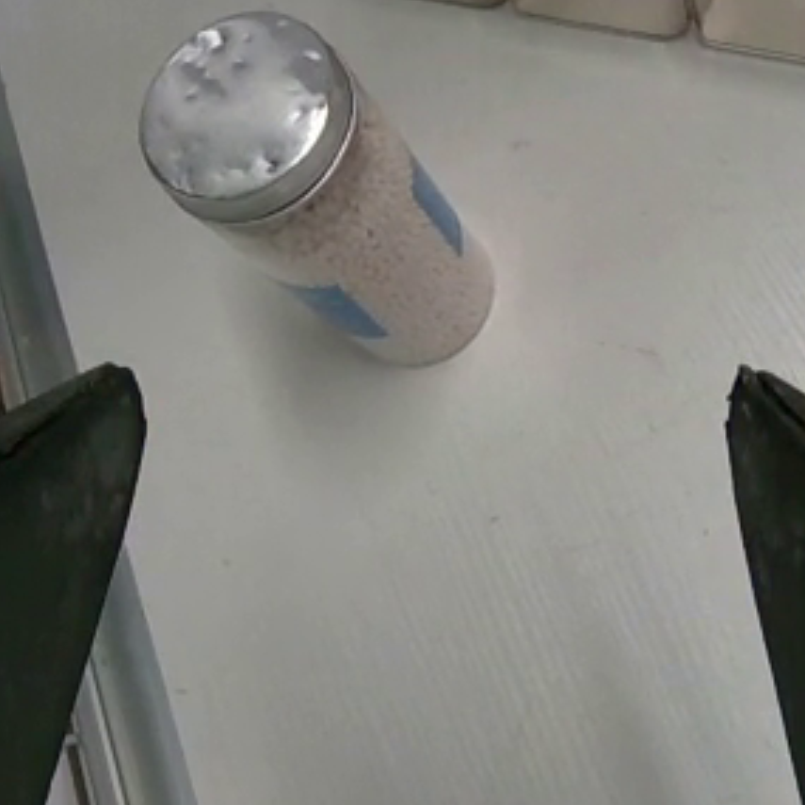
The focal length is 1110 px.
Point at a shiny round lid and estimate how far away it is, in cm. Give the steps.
Location: (249, 103)
Opposite edges: (170, 193), (324, 39)
Size in the image = √((324 - 170)² + (193 - 39)²) = 218 px
True size ≈ 5.7 cm
Depth = focal length · true size / size in the image = 1110 · 5.7 / 218 = 29.0 cm
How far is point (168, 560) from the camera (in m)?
0.412
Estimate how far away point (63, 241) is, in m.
0.480
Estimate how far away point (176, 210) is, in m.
0.470
